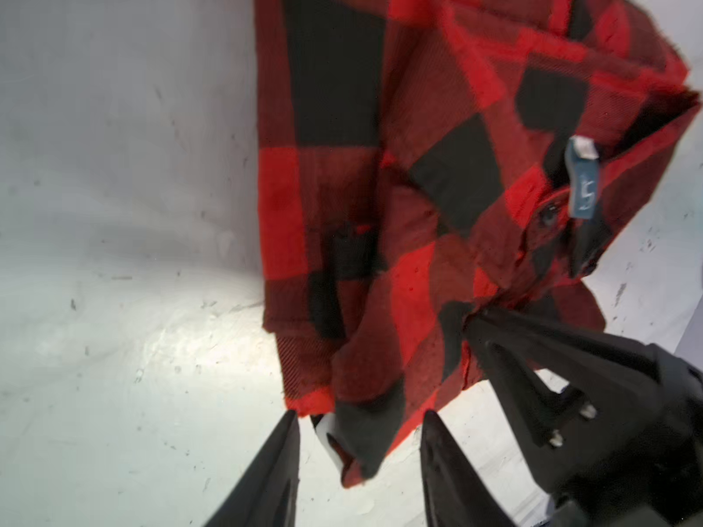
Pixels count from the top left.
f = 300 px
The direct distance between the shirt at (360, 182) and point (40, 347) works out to 12.5 cm.
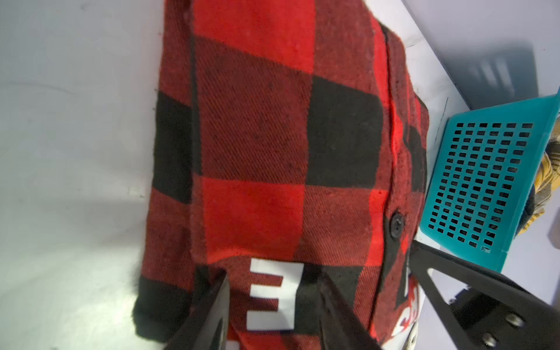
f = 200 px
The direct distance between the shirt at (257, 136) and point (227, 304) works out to 7.2 cm.
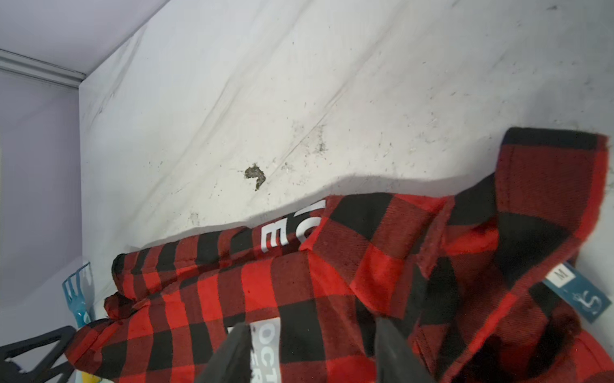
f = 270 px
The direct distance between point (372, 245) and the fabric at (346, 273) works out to 2.6 cm.
